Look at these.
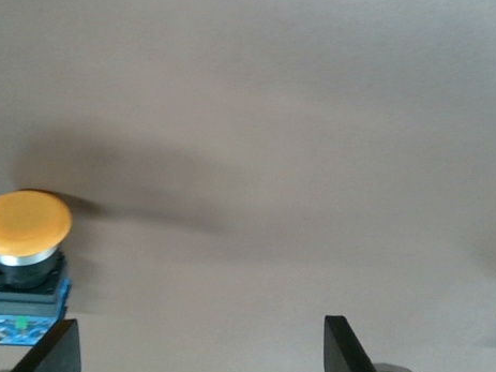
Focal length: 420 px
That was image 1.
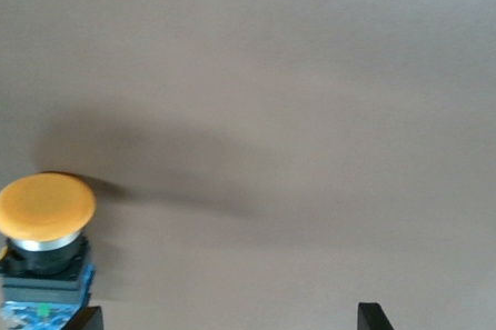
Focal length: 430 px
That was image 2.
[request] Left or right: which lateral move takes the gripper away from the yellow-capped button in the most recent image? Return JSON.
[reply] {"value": "right"}
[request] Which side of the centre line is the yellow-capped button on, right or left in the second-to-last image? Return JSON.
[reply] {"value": "left"}
